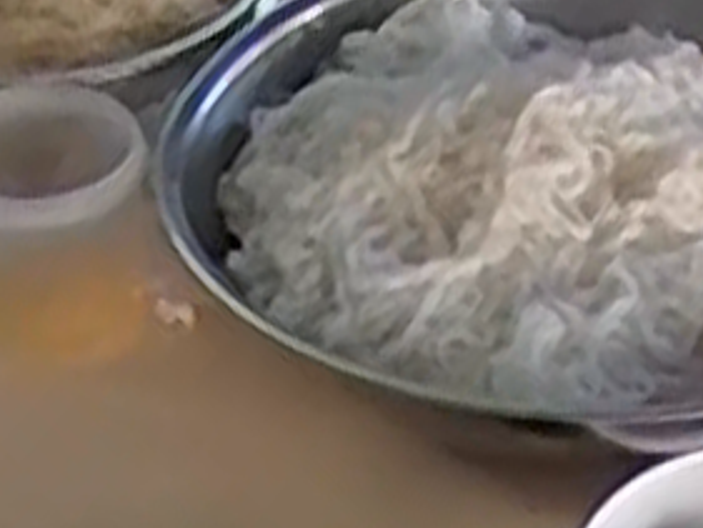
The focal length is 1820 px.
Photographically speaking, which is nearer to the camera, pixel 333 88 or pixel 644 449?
pixel 644 449

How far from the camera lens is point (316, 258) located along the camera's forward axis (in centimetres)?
78.8

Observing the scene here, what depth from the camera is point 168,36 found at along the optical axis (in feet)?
2.980

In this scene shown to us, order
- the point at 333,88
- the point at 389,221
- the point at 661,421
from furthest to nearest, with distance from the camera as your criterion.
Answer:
1. the point at 333,88
2. the point at 389,221
3. the point at 661,421

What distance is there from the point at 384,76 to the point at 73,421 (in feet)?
0.706

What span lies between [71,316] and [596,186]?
25.6cm

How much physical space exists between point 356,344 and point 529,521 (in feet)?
0.349

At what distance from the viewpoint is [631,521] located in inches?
30.41

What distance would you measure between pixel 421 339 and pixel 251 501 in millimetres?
110

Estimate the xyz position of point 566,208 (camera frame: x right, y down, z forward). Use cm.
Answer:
(9.3, -2.4, 79.2)

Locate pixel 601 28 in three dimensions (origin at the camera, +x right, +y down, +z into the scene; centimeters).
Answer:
(12.4, -11.7, 91.0)

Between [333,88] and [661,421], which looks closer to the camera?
[661,421]

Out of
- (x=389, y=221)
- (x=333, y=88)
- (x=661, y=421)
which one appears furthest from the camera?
(x=333, y=88)

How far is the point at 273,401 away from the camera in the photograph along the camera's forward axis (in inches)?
33.12

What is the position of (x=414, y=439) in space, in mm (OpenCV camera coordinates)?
(28, 78, 815)

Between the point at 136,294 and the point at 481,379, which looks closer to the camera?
the point at 481,379

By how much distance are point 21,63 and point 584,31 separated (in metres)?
0.276

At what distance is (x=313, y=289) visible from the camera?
0.786 m

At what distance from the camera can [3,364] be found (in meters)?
0.848

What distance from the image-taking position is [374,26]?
0.907 meters

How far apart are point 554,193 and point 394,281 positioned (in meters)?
0.086

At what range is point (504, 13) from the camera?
922mm

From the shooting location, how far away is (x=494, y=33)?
3.023 feet
